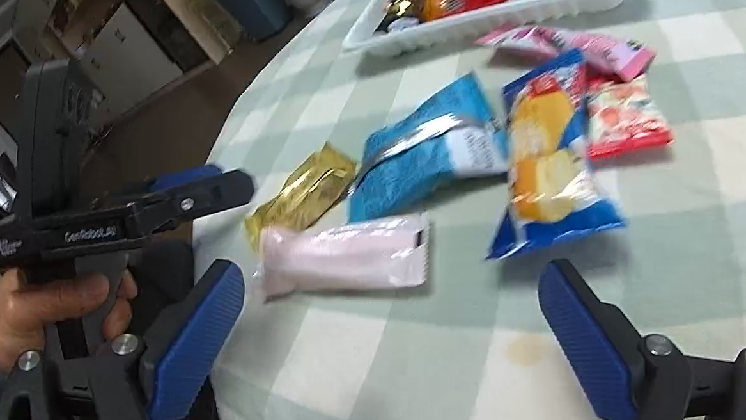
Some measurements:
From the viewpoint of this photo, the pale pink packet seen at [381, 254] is 19.6 cm away.
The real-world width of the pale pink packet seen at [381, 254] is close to 3.4 cm.
